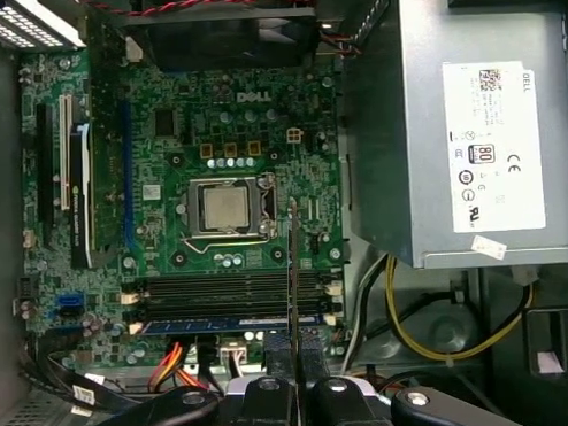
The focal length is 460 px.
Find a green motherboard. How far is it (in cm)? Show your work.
Location: (202, 167)
Endpoints: (24, 194), (340, 196)
Apparent size = √((340 − 24)² + (196 − 194)²) = 316 px
Real size ≈ 24.2 cm
Distance = focal length × real size / apparent size = 460 × 24.2 / 316 = 35.2 cm
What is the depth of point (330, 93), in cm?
35.2
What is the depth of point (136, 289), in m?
0.330
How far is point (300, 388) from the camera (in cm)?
12.1
